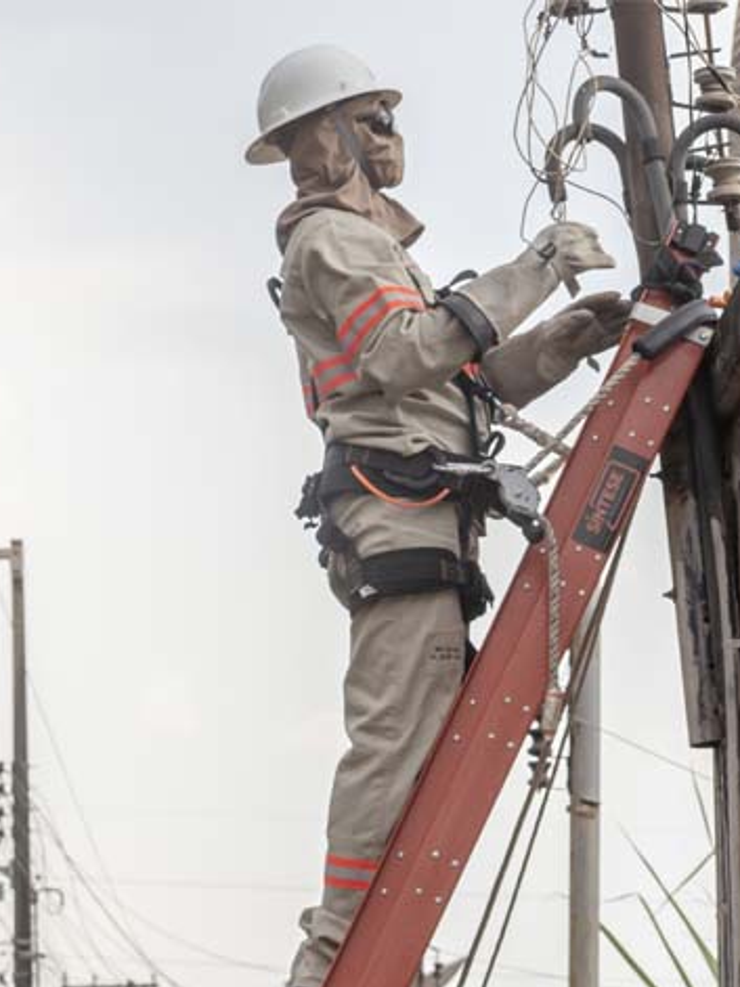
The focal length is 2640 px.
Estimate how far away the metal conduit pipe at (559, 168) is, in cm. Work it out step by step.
Edges: (547, 190), (625, 141)
Real span ≈ 25.7 cm
Apparent span = sqrt((625 - 547)^2 + (190 - 141)^2) = 92 px
Distance = focal length * real span / apparent span = 2640 * 25.7 / 92 = 737.5 cm
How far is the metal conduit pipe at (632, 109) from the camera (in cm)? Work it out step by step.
Edges: (571, 116), (656, 116)
Real span ≈ 23.0 cm
Apparent span = 656 - 571 = 85 px
Distance = focal length * real span / apparent span = 2640 * 23.0 / 85 = 714.4 cm
